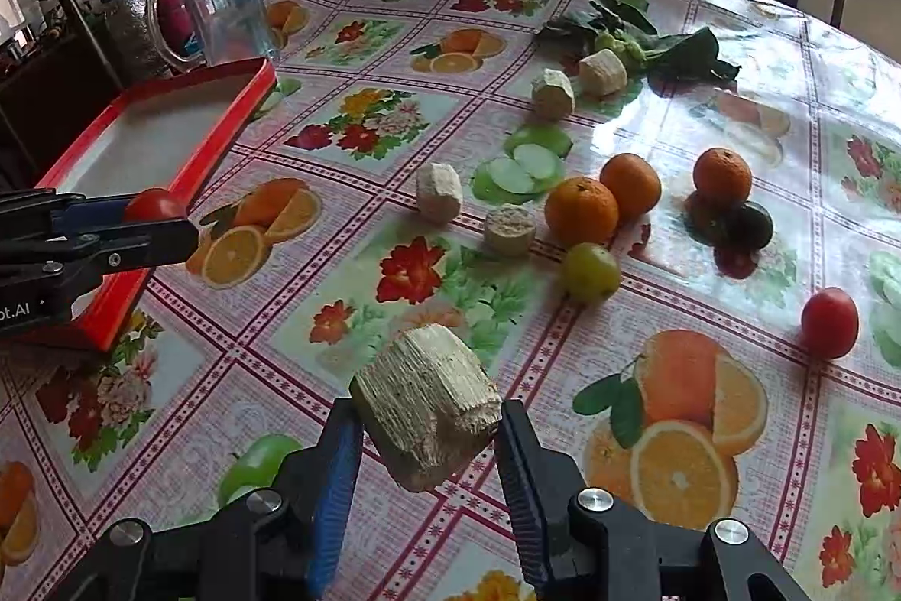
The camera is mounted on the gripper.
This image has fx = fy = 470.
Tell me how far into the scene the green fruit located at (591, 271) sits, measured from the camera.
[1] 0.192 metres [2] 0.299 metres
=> 1
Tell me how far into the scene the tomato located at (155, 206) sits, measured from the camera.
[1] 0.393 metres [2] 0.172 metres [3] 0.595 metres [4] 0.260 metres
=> 2
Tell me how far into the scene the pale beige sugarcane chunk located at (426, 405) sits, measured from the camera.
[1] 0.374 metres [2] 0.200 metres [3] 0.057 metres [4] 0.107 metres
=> 4
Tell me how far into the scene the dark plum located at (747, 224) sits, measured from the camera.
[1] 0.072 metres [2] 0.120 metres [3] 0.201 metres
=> 3
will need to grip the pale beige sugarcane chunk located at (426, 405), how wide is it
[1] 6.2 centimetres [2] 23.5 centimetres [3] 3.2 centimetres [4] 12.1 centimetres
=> 3
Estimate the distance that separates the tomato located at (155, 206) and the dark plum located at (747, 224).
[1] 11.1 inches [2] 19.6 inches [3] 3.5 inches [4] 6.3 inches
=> 1
